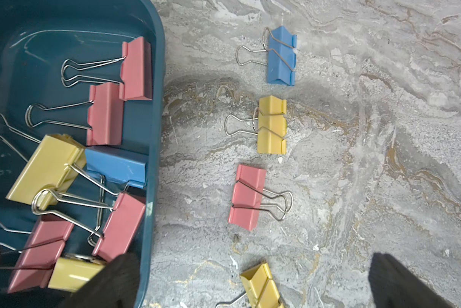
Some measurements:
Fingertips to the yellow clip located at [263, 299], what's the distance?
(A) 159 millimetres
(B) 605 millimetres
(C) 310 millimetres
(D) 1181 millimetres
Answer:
(A) 159 millimetres
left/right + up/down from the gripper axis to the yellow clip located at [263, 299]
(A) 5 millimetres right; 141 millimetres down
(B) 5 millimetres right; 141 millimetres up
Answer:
(A) 5 millimetres right; 141 millimetres down
